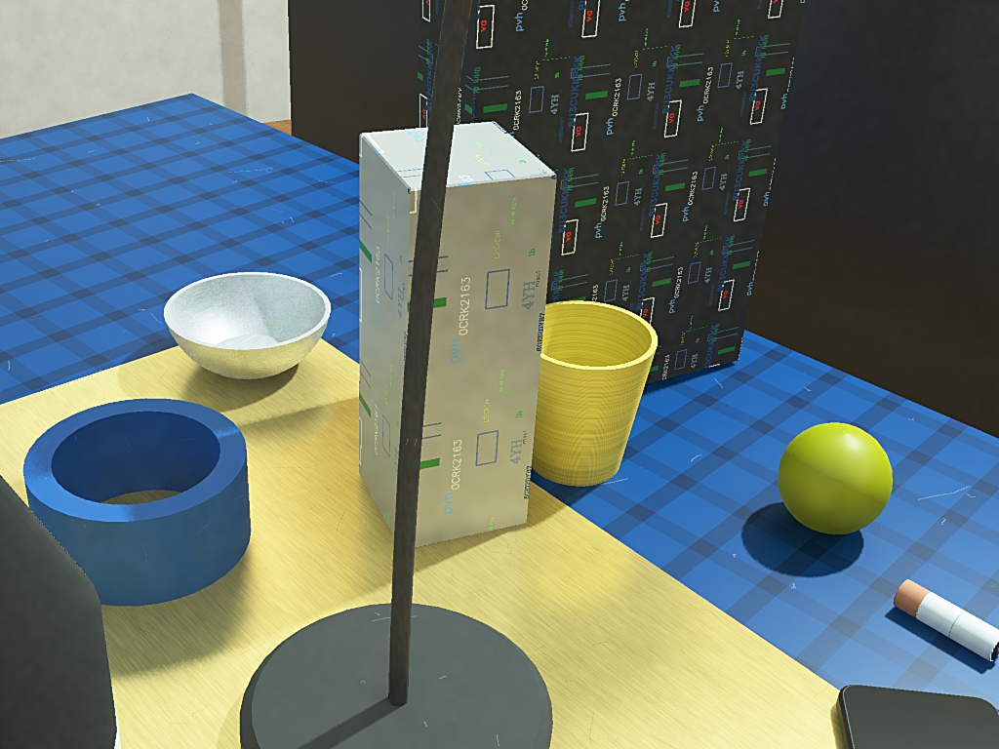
Seen from the camera, of the bowl at (248, 323) and the cup at (588, 397) the further one is the bowl.
As far as I can tell, the spot at pixel (423, 745) is 478 mm from the camera.
Seen from the camera, of the ball at (835, 478) and the spot at pixel (900, 716) the further one is the ball at (835, 478).
When the spot at pixel (492, 106) and the spot at pixel (693, 187) are compared by distance to the camera, the closer is the spot at pixel (492, 106).
The distance between the lens and the spot at pixel (630, 57) is 630 mm.
Measured from the camera, the spot at pixel (288, 303) is 771 mm away.
